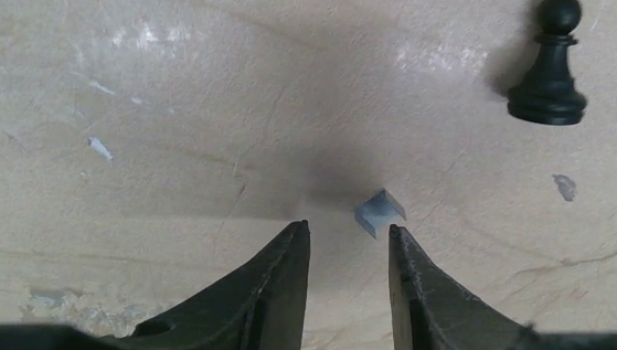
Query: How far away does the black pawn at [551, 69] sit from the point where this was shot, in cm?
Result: Roughly 11.9 cm.
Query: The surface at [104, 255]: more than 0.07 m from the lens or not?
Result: yes
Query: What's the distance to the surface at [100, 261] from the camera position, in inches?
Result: Roughly 6.7 in from the viewpoint.
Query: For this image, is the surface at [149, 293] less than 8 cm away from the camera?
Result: no
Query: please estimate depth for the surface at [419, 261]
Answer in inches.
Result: The camera is 4.2 in from the surface at [419, 261].
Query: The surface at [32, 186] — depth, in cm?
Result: It's about 15.1 cm away.
